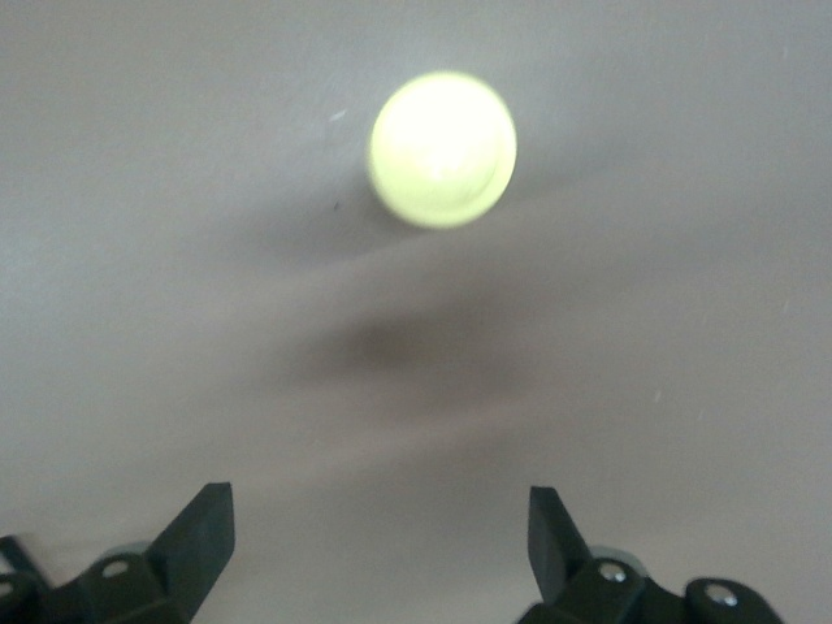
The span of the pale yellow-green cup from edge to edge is 5.8 cm.
